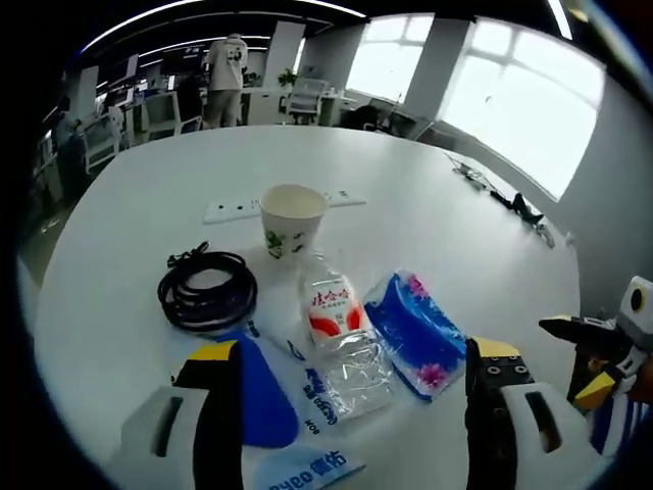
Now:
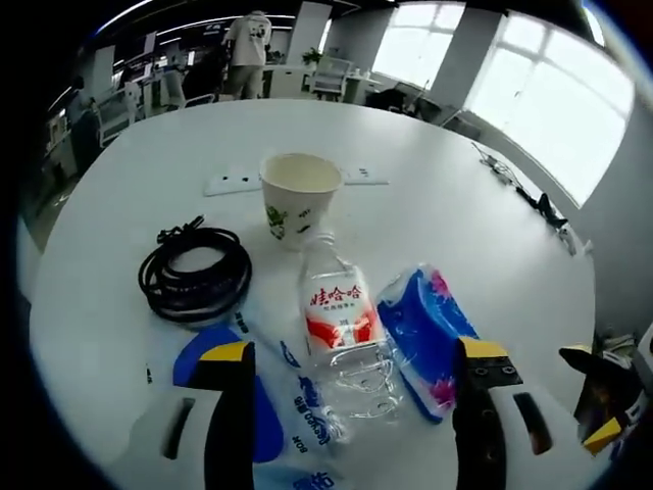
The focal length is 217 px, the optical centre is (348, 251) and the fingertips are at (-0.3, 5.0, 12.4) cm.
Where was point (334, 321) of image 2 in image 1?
[331, 316]
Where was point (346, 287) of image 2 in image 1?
[337, 290]
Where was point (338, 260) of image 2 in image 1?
[328, 272]
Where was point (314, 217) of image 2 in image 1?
[307, 239]
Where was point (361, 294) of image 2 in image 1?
[350, 295]
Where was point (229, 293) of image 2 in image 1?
[240, 305]
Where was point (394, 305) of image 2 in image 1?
[378, 305]
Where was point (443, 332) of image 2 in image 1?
[424, 325]
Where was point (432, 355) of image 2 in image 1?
[416, 345]
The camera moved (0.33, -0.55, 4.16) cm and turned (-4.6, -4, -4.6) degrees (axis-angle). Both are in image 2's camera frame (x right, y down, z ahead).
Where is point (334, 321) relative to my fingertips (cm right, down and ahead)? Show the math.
Match in image 1: (331, 316)
Lens distortion: small
Corrected for the turn = (331, 316) rotated by (4.6, 4, 4.6) degrees = (342, 296)
Parallax in y = 296 − 321 = -25 px
Pixels from centre = 296 − 251 = 45 px
Depth = (focal length × move down − pixels from centre × move ahead) ÷ parallax = (217 × (-0.55) − 45 × 4.16) ÷ (-25) = (-119.35 − 187.2) ÷ (-25) = -306.55 ÷ (-25) = 12.3 cm
Right of the camera ≈ -0.8 cm
Down from the camera ≈ 4.1 cm
From the fingertips = (right, down, depth) − fingertips = (-0.8, 4.1, 12.3) − (-0.3, 5.0, 12.4) = (-0.5, -0.9, -0.1) cm
Is that point where the fingertips would close? yes
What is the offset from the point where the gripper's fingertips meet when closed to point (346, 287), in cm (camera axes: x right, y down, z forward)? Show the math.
Match in image 1: (337, 290)
Lens distortion: small
Corrected for the turn = (337, 290) rotated by (4.6, 4, 4.6) degrees = (350, 272)
Parallax in y = 272 − 287 = -15 px
Pixels from centre = 272 − 251 = 21 px
Depth = (focal length × move down − pixels from centre × move ahead) ÷ parallax = (217 × (-0.55) − 21 × 4.16) ÷ (-15) = (-119.35 − 87.36) ÷ (-15) = -206.71 ÷ (-15) = 13.8 cm
Right of the camera = (x − centre x) × depth ÷ focal length = (346 − 348) × 13.8 ÷ 217 = -0.1 cm
Down from the camera = (y − centre y) × depth ÷ focal length = (287 − 251) × 13.8 ÷ 217 = 2.3 cm
From the fingertips = (right, down, depth) − fingertips = (-0.1, 2.3, 13.8) − (-0.3, 5.0, 12.4) = (0.2, -2.7, 1.4) cm
Is that point where the fingertips would close? no
